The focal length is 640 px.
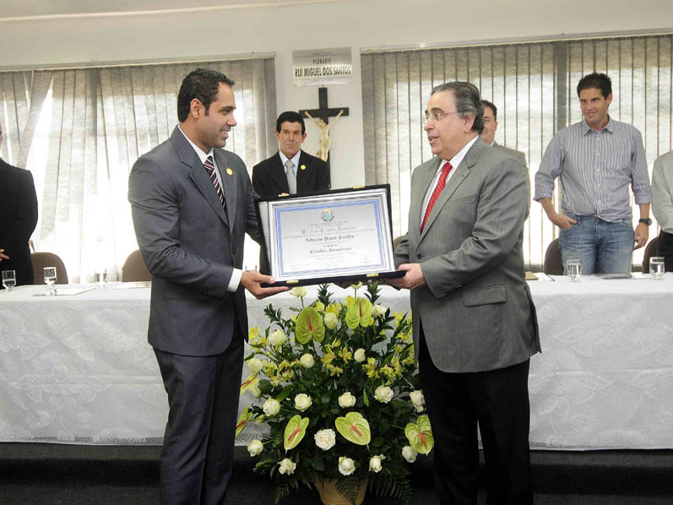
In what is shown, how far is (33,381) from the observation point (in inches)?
115

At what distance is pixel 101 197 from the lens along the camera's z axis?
6.04 meters

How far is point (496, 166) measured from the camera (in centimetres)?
197

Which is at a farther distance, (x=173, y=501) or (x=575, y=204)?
(x=575, y=204)

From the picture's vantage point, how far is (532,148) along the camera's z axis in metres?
5.59

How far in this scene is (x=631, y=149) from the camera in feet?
12.0

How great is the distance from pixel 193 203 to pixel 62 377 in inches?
55.0

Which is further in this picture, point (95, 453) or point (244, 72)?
point (244, 72)

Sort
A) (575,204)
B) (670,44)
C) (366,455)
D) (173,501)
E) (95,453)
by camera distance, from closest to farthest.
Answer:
1. (173,501)
2. (366,455)
3. (95,453)
4. (575,204)
5. (670,44)

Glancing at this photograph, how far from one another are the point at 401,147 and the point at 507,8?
1474 millimetres

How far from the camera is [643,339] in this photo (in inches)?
104

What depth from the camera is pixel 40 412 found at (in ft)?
9.63

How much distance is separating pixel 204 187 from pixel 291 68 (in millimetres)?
4056

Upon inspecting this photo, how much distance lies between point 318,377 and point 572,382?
1068mm

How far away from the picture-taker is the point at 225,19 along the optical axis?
5.81 meters

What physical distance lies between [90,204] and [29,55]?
1.51 m

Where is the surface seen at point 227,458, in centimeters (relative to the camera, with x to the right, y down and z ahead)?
(-37, 71, 220)

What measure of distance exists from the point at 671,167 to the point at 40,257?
404 centimetres

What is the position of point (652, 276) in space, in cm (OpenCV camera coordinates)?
(141, 11, 291)

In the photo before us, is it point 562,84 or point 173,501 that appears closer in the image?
point 173,501

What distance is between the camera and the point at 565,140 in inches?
149

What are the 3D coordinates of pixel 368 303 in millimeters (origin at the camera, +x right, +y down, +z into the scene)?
(120, 191, 2409)

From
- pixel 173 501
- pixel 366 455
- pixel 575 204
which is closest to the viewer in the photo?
pixel 173 501
